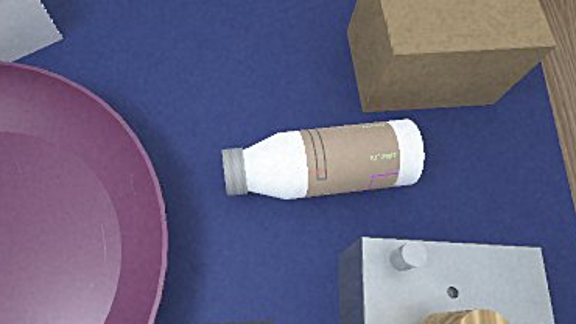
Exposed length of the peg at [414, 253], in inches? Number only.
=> 0.7
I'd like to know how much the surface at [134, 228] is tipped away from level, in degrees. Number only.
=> 25
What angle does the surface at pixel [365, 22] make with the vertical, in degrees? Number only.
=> 0
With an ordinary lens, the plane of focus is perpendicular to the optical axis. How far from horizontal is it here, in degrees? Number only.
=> 25
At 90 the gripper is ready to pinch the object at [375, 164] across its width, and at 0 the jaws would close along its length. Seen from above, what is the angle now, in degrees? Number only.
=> 6
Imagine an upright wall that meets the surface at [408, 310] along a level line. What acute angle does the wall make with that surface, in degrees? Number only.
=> 90
